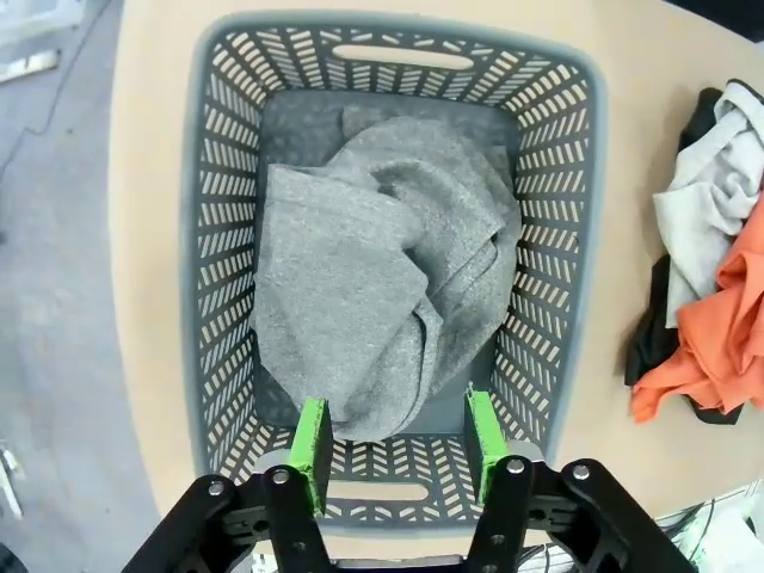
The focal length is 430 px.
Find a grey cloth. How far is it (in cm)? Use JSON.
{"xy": [386, 271], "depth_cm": 23.9}
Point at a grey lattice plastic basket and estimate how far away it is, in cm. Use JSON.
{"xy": [542, 86], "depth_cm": 24.4}
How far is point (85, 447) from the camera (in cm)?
130.4
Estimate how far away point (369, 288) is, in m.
0.247
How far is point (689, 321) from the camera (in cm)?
30.2
